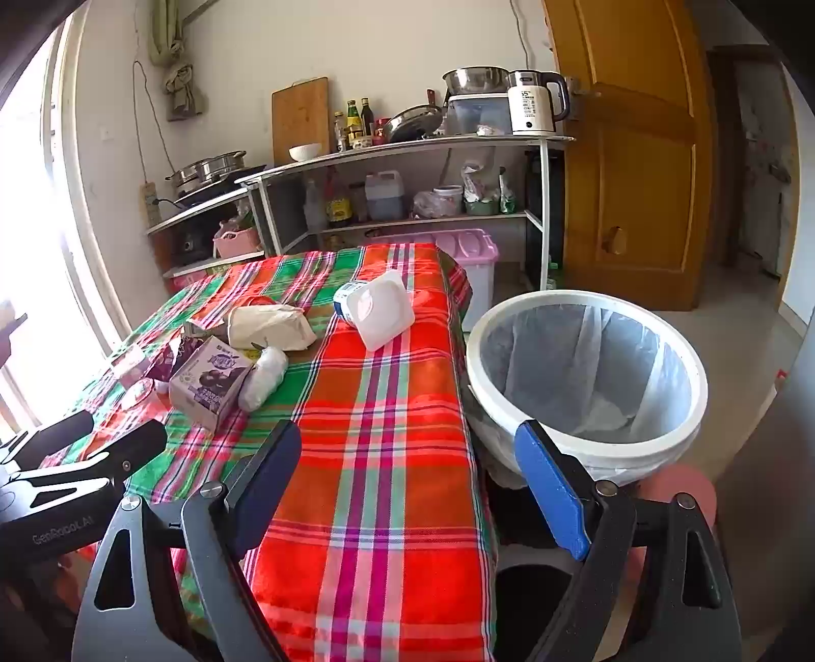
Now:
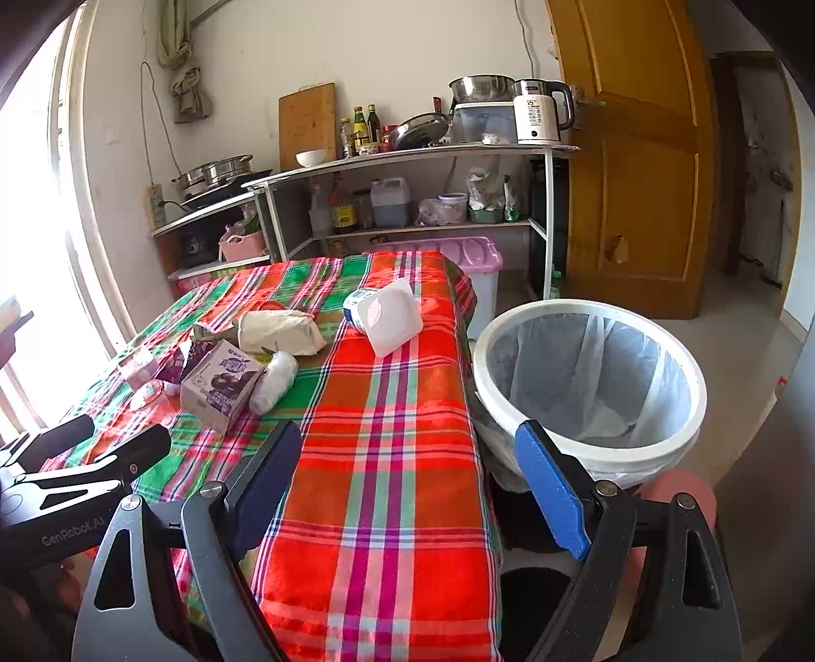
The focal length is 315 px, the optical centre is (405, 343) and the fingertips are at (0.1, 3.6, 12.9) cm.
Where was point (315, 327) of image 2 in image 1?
[305, 321]
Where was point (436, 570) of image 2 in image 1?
[427, 571]
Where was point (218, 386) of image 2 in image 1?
[207, 384]
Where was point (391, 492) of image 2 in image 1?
[380, 490]
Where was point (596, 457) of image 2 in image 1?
[595, 452]
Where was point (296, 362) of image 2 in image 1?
[285, 358]
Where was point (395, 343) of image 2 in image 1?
[386, 336]
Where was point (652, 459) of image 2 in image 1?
[652, 454]
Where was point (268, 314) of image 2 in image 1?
[257, 309]
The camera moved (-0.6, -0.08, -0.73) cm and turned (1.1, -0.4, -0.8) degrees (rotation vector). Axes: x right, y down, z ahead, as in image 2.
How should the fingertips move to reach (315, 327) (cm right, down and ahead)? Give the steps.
Match in image 1: (305, 321)
Lens distortion: small
Corrected for the turn = (305, 321) rotated by (-1.1, 0.4, 0.8) degrees = (308, 326)
Disparity in x = 308 - 315 = -7 px, too small to triangulate
Depth ≈ 30.8 cm
Right of the camera ≈ -9.1 cm
Down from the camera ≈ -1.5 cm
From the fingertips = (right, down, depth) - fingertips = (-9.1, -1.5, 30.8) - (0.1, 3.6, 12.9) = (-9.2, -5.1, 17.9) cm
Would the fingertips close on that exact spot? no
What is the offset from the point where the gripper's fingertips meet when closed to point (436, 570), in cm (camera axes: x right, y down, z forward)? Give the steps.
Match in image 1: (427, 571)
Lens distortion: large, but it has little effect on this depth
Corrected for the turn = (427, 571) rotated by (-1.1, 0.4, 0.8) degrees = (426, 581)
Disparity in y = 581 - 570 = 11 px
Pixels from centre = 581 - 343 = 238 px
Depth = (focal length · move down - pixels from centre · move ahead) / disparity = (315 · (-0.08) - 238 · (-0.73)) / 11 = (-25.2 - (-173.74)) / 11 = 148.54 / 11 = 13.5 cm
Right of the camera ≈ 1.6 cm
Down from the camera ≈ 12.1 cm
From the fingertips = (right, down, depth) - fingertips = (1.6, 12.1, 13.5) - (0.1, 3.6, 12.9) = (1.5, 8.5, 0.6) cm
Would the fingertips close on that exact spot? no
